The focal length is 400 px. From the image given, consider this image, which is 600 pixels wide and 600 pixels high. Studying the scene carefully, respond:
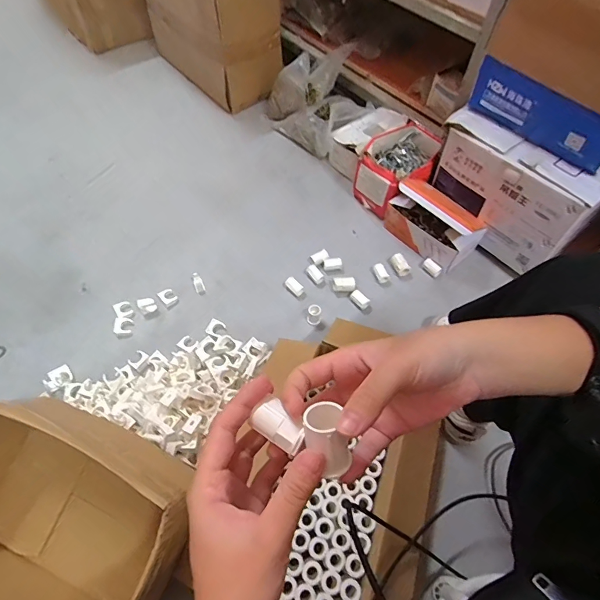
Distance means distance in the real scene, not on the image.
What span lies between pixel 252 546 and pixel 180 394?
0.486 m

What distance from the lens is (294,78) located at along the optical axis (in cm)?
101.5

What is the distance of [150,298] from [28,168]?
561 millimetres

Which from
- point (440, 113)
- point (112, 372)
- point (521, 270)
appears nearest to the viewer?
point (112, 372)

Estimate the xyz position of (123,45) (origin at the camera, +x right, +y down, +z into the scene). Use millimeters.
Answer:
(-566, -816, 1284)

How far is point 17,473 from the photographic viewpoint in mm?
614

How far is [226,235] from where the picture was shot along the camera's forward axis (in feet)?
3.033

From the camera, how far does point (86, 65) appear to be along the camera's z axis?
1256mm

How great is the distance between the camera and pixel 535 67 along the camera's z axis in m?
0.649

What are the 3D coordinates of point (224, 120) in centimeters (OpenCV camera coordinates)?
(-21.3, -50.3, 112.2)

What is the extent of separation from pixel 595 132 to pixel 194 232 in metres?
0.771

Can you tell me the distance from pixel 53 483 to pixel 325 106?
1.002 meters

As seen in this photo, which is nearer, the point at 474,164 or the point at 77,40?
the point at 474,164

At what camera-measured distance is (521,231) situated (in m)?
0.762

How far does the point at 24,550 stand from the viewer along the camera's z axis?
590 millimetres

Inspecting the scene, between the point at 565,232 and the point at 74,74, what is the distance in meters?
1.398

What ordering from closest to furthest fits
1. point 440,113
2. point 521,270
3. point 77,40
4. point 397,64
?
1. point 521,270
2. point 440,113
3. point 397,64
4. point 77,40

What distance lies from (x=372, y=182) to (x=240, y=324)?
0.436 m

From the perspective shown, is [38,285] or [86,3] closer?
[38,285]

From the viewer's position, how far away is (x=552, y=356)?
24.7 centimetres

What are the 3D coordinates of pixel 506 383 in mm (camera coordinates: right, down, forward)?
(126, 51, 244)

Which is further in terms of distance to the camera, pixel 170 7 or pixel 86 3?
pixel 86 3

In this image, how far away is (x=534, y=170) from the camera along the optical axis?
69.0 cm
